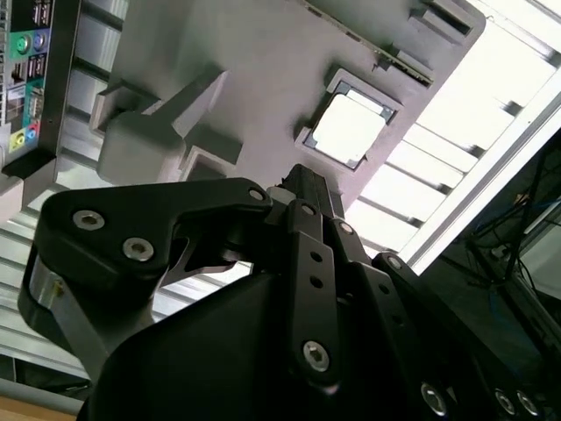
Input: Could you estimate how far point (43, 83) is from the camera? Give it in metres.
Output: Approximately 0.248 m.
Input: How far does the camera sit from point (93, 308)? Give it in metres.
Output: Approximately 0.069 m.
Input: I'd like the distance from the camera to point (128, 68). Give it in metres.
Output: Approximately 0.254 m.
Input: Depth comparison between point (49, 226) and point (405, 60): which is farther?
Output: Point (405, 60).
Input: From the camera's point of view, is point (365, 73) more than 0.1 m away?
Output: Yes.
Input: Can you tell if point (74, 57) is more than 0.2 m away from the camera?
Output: Yes.
